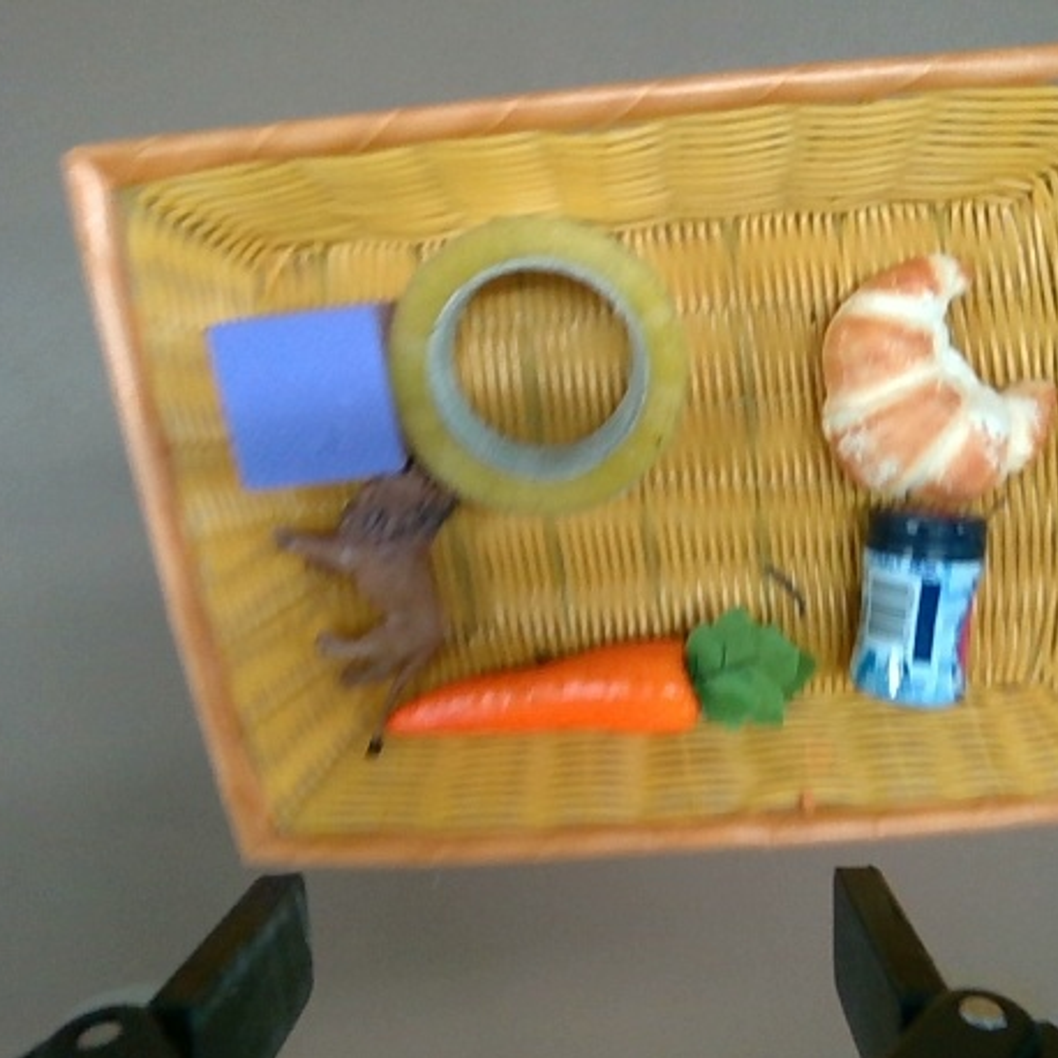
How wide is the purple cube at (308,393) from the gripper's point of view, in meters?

0.062 m

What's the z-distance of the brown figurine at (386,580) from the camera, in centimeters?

38.0 cm

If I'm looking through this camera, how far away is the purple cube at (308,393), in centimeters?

32.2 cm

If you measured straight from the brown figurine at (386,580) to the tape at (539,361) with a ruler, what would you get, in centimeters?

11.4 cm

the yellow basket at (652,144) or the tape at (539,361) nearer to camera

The yellow basket

